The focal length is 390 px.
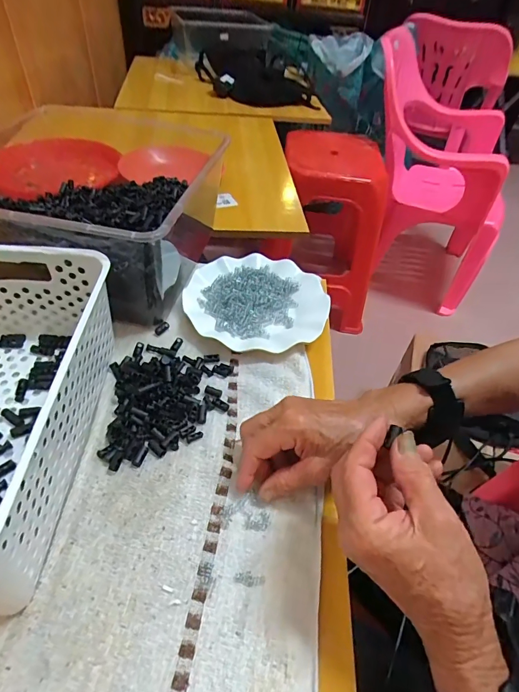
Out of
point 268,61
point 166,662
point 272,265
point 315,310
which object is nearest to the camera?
point 166,662

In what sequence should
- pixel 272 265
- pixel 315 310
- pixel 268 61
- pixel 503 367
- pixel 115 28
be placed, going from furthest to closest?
pixel 115 28 → pixel 268 61 → pixel 272 265 → pixel 315 310 → pixel 503 367

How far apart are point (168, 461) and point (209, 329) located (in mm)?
162

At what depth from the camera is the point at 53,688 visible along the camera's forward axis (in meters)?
0.257

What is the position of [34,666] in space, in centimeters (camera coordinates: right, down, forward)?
(-15.0, 21.4, 26.4)

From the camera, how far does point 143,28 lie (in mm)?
1457

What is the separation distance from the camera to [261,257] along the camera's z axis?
56.2 cm

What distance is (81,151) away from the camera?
796 mm

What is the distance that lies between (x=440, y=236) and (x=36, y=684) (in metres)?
1.766

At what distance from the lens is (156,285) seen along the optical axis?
17.16 inches

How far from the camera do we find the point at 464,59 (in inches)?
56.40

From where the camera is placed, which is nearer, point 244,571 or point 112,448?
point 244,571

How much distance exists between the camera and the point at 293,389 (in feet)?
1.431

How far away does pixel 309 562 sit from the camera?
31.9 cm

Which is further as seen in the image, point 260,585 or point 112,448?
point 112,448

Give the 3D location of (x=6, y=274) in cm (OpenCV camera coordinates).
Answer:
(-25.9, -7.4, 40.3)

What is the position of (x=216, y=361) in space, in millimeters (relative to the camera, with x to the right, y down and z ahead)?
(-49, 18, 451)

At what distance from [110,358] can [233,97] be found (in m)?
1.105

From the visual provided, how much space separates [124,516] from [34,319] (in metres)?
0.248

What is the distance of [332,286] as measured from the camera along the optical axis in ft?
3.707

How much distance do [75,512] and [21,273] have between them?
0.245 m

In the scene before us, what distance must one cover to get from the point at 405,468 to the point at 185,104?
4.443ft
